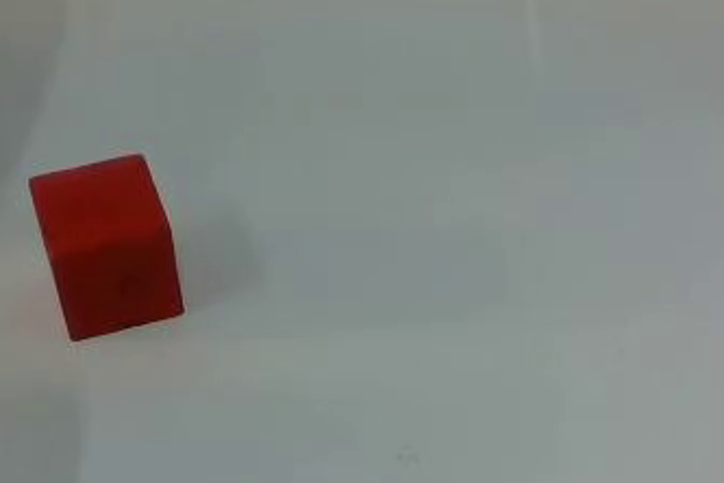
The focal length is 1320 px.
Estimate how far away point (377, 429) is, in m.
0.507
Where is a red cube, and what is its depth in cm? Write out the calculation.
Pixel: (107, 236)
Edges: (89, 165), (130, 328)
Size in pixels = √((130 − 89)² + (328 − 165)²) = 168 px
True size ≈ 6.7 cm
Depth = focal length × true size / size in pixels = 1320 × 6.7 / 168 = 52.6 cm
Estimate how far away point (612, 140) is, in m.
0.610
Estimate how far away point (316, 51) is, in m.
0.668
